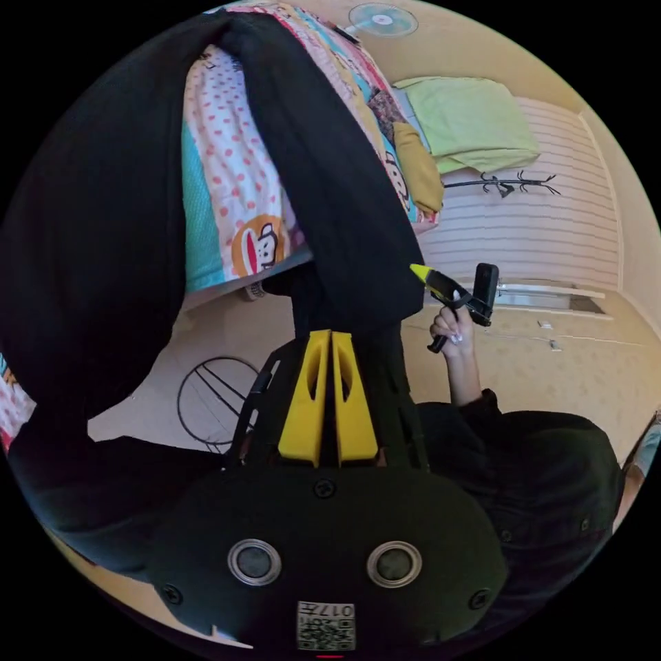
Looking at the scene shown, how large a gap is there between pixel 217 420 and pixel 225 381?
24.8 cm

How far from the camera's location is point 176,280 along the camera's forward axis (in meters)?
0.16

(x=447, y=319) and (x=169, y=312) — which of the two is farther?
(x=447, y=319)

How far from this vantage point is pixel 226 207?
179mm

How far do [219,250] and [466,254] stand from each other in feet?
8.09

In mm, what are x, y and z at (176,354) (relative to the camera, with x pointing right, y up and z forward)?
(-786, -83, 796)

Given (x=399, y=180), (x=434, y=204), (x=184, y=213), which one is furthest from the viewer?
(x=434, y=204)

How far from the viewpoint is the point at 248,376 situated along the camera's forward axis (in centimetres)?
112.3

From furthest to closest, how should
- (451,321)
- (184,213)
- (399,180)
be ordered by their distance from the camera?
1. (399,180)
2. (451,321)
3. (184,213)

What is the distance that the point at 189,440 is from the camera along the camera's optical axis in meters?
0.84

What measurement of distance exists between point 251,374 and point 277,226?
3.495 feet

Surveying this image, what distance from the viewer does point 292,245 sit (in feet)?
0.89

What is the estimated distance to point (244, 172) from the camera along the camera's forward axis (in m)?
0.17

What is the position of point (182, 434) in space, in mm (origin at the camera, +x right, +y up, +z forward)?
(-829, -534, 809)

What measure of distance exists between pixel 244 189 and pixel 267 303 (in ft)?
3.45

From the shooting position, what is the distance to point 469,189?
1.39 metres

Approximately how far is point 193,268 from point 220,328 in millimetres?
902

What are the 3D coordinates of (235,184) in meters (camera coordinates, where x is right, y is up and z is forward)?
(-0.116, 0.182, 0.172)

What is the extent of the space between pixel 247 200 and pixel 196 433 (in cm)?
119.1

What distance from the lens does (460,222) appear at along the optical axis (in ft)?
5.44

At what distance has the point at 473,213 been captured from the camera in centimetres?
151.9

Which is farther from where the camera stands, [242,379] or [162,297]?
[242,379]

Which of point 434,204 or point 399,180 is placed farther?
point 434,204
